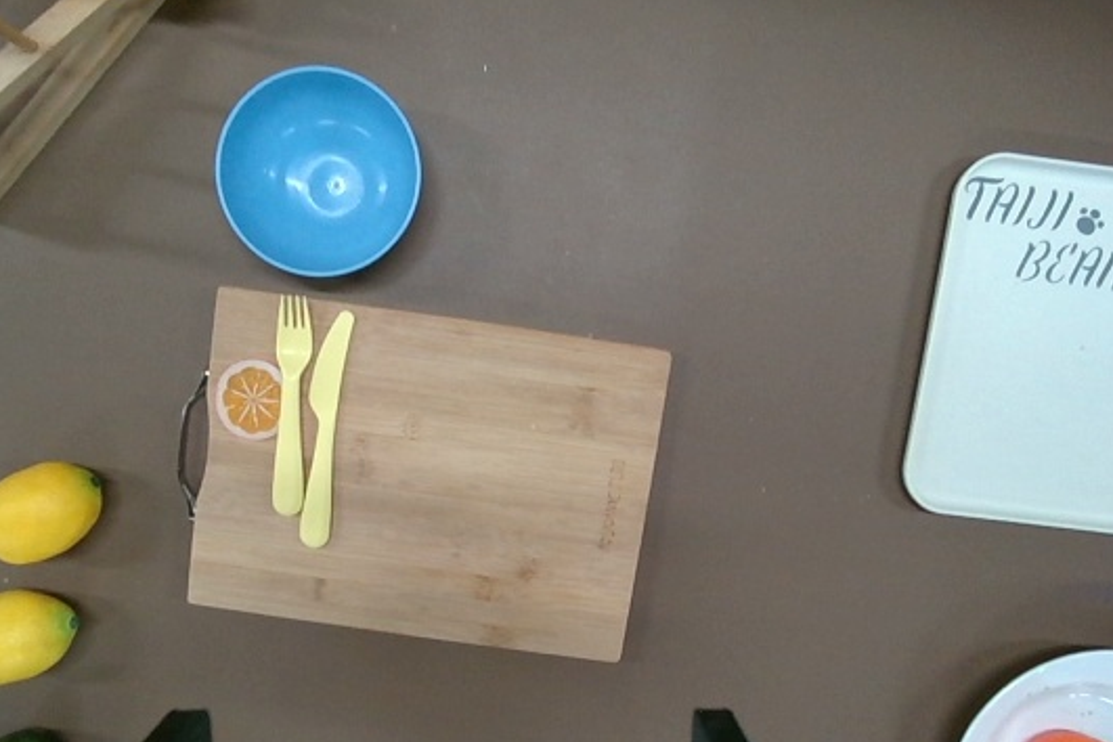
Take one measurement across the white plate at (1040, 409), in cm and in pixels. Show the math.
Actual span ≈ 26.7 cm
Edges: (1033, 523), (1074, 163)
Apparent span = √((1074 − 1033)² + (523 − 163)²) = 362 px
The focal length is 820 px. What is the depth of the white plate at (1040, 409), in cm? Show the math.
Distance = focal length × actual span / apparent span = 820 × 26.7 / 362 = 60.5 cm
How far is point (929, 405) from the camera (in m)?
0.60
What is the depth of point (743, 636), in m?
0.63
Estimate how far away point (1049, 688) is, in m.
0.62
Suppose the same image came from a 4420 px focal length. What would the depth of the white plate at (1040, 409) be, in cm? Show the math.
Distance = focal length × actual span / apparent span = 4420 × 26.7 / 362 = 326.0 cm
